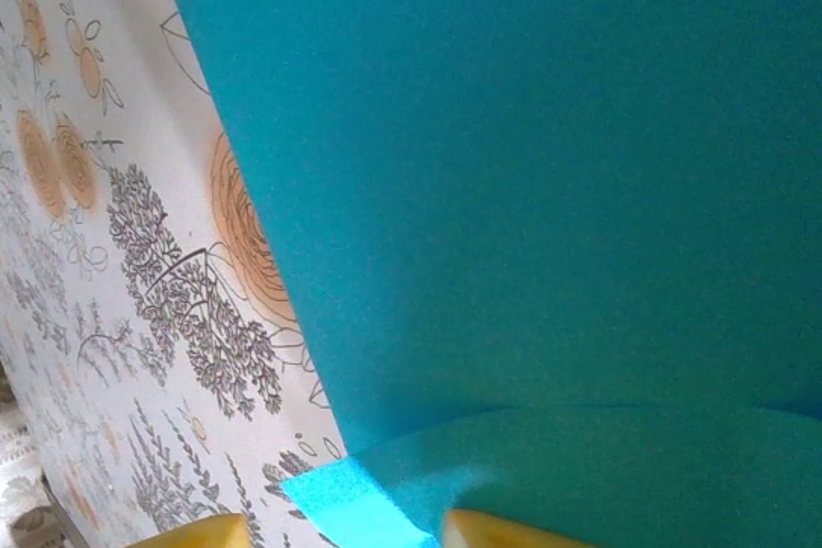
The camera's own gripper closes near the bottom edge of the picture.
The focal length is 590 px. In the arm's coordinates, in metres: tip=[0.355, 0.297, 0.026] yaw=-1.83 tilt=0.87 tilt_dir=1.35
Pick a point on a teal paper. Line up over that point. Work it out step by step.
Teal paper: at (706, 495)
Spot straight below the gripper: (376, 520)
Offset right in the image ≈ 0.040 m
Offset up in the image ≈ 0.029 m
Image right, in the arm's axes = (cos(yaw), sin(yaw)) = (cos(-1.83), sin(-1.83)) = (-0.256, -0.967)
Image up, in the arm's axes = (-sin(yaw), cos(yaw)) = (0.967, -0.256)
Move = offset right · image right + offset up · image up = 0.040 · (-0.256, -0.967) + 0.029 · (0.967, -0.256) = (0.018, -0.046) m
Target = tip + move = (0.355, 0.297) + (0.018, -0.046) = (0.373, 0.251) m
Distance to move = √(0.018² + (-0.046)²) = 0.049 m
Lined up before the move (within 0.02 m)? 0.049 ≥ 0.02, so no
